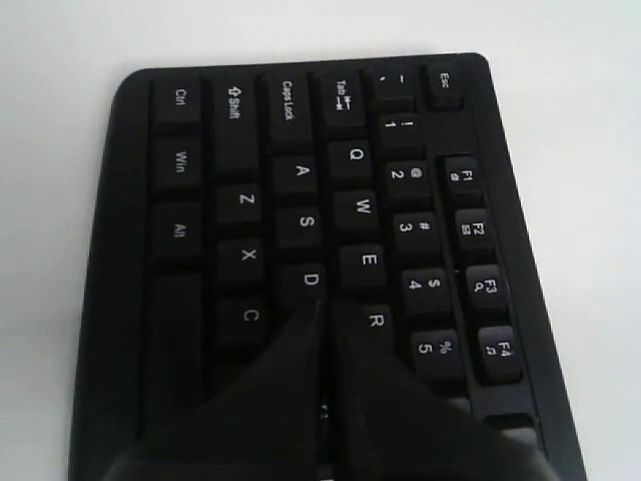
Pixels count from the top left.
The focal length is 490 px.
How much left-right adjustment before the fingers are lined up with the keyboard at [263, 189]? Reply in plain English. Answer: The arm's lateral step to align the jaws with the keyboard at [263, 189] is 2.0 centimeters to the left.
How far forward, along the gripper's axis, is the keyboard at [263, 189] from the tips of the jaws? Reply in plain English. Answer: The forward offset of the keyboard at [263, 189] from the gripper's fingertips along the gripper's pointing direction is 5.7 centimeters.
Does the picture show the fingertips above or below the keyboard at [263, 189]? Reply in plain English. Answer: In the picture, the fingertips are below the keyboard at [263, 189].
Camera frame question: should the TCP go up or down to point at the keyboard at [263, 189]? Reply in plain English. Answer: In the wrist camera image, pointing straight at the keyboard at [263, 189] requires the gripper to move up.
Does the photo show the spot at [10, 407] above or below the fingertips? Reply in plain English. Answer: In the photo, the spot at [10, 407] is below the fingertips.
